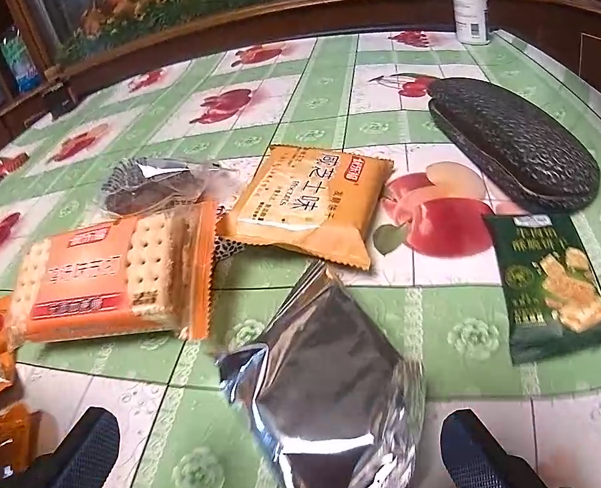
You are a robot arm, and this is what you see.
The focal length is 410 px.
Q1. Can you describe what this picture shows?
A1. Several packaged snacks, a shiny packet and a black case lie on a table with a green and white fruit-patterned cover, with dark gripper tips at the bottom edge.

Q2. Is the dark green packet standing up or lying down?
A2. It is lying down on the table.

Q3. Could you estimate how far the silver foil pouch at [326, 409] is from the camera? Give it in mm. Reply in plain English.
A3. Its depth is about 128 millimeters.

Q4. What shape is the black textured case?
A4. It is a long oval with rounded ends.

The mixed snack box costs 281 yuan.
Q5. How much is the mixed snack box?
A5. 281 yuan

